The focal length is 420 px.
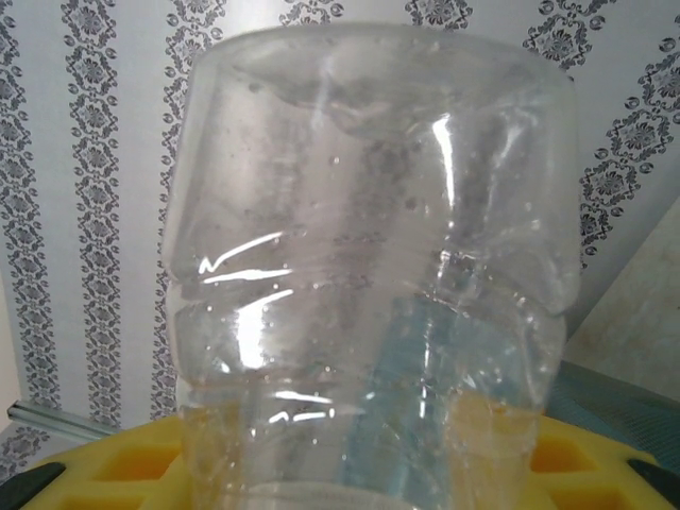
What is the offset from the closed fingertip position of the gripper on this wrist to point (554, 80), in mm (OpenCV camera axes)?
(238, -236, 369)

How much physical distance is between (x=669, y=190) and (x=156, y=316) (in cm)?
78.1

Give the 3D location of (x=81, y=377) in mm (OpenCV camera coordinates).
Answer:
(-528, 241, 844)

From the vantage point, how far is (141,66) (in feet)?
1.730

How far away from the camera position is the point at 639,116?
1.533 ft

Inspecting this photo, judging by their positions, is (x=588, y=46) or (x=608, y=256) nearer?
(x=588, y=46)

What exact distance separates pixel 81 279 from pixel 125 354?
0.167m

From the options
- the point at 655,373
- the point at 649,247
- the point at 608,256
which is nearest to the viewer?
the point at 655,373

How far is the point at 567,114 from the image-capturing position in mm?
477

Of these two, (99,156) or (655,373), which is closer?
(655,373)

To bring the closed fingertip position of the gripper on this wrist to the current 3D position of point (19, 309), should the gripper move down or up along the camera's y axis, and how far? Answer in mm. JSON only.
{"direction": "down", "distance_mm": 59}

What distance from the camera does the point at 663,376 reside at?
0.431m

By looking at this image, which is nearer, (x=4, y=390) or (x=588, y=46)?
(x=588, y=46)

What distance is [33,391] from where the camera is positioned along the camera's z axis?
88.5 cm

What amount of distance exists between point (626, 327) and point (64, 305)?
0.888 meters

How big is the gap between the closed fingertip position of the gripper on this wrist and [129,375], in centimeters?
86.1

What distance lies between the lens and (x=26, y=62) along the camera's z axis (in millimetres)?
547

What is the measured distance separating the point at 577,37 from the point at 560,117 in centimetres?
8.2

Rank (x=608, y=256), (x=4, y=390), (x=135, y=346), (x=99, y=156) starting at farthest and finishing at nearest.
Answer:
(x=4, y=390) → (x=135, y=346) → (x=99, y=156) → (x=608, y=256)

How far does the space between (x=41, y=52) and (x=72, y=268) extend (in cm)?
34.0

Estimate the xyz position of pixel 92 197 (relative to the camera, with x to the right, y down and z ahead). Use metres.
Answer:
(-0.379, -0.096, 0.635)

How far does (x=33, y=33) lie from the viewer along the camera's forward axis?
20.73 inches

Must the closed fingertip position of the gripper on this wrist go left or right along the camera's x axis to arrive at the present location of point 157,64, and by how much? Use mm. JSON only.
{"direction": "left", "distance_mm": 231}

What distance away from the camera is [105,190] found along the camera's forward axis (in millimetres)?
626

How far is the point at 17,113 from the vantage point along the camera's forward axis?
0.585m

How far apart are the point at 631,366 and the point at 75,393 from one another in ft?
3.242

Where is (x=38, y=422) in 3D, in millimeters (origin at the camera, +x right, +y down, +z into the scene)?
(-645, 349, 885)
